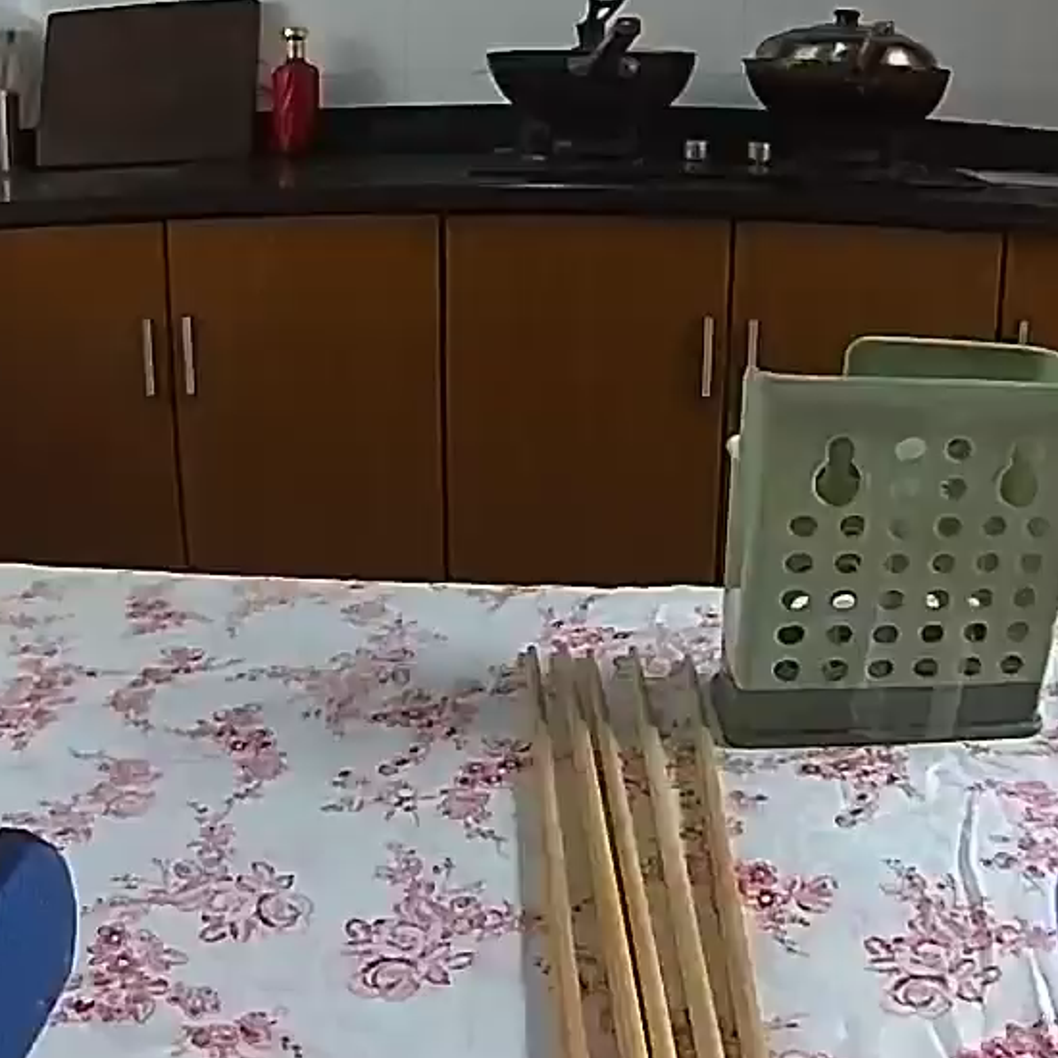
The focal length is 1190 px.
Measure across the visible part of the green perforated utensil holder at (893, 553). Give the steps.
True span ≈ 15.7 cm
Opposite edges: (885, 743), (928, 339)
Span in the image = √((928 − 885)² + (743 − 339)²) = 406 px
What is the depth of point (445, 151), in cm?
194.1
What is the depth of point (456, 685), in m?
0.473
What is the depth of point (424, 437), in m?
1.604
